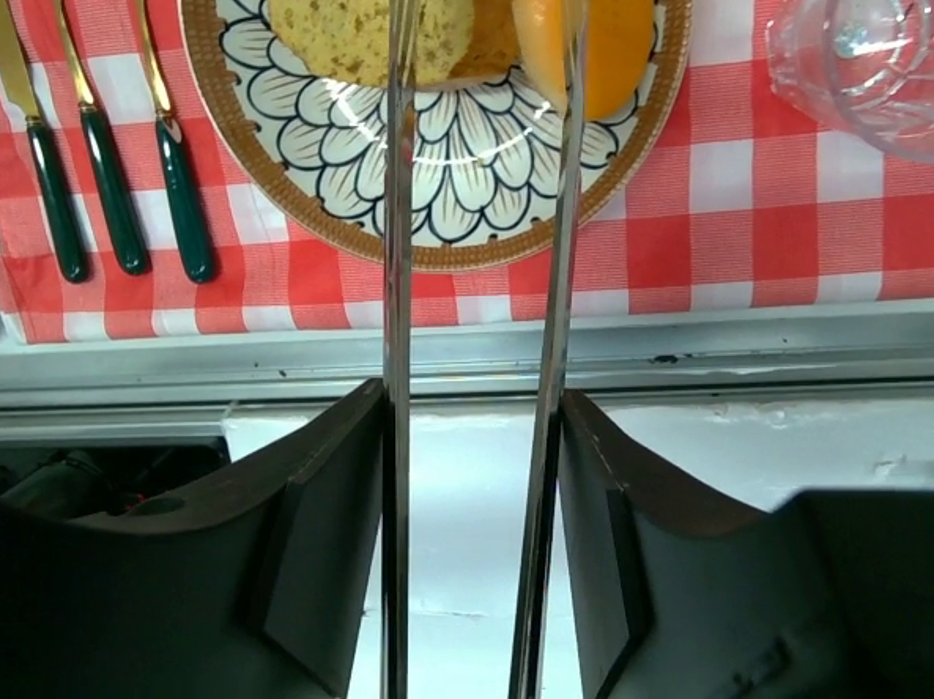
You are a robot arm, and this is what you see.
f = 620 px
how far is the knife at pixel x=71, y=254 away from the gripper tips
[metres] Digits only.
0.287
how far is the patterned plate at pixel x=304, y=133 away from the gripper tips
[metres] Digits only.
0.189
